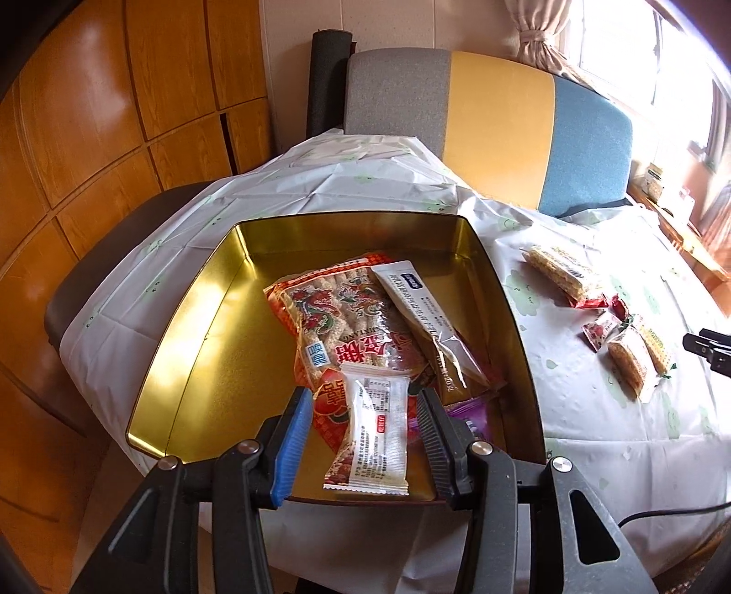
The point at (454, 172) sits 84.5 cm from the camera.
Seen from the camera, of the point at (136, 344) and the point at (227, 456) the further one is the point at (136, 344).
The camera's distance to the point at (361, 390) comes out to 18.3 cm.
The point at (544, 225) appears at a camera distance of 37.8 cm.
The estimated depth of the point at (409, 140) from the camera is 72.9 cm.
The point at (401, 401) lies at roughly 18.3 cm from the camera.
